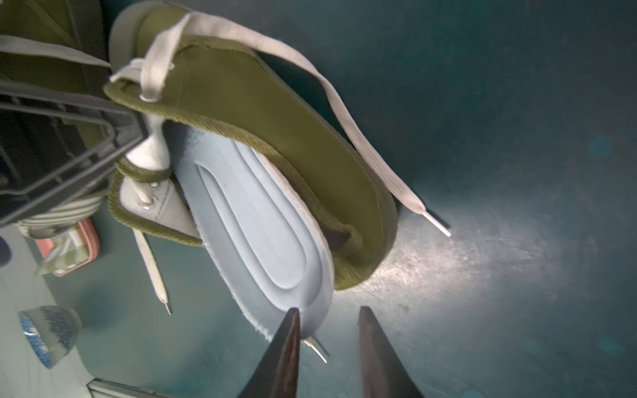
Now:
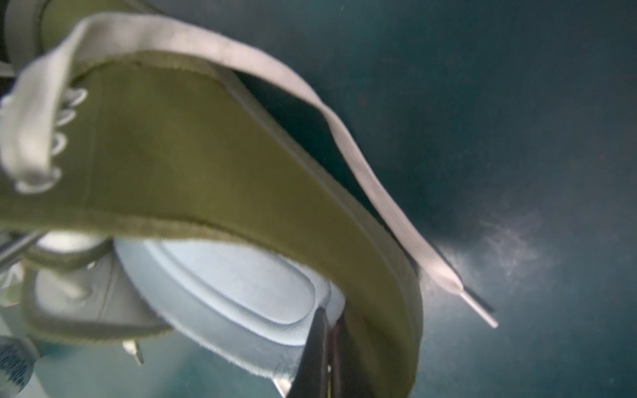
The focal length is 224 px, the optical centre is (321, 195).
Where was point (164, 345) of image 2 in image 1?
[190, 289]
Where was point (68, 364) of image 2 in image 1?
[106, 327]
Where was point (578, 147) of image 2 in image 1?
[484, 66]
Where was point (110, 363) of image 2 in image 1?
[143, 318]
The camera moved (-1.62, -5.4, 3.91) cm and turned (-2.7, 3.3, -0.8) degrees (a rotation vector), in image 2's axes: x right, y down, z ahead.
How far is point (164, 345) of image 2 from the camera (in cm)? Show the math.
Match in image 1: (190, 289)
Lens distortion: small, but non-square pixels can throw off triangulation
Estimated depth: about 23.9 cm
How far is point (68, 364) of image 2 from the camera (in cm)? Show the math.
Match in image 1: (106, 327)
Lens distortion: small, but non-square pixels can throw off triangulation
Estimated depth: about 37.5 cm
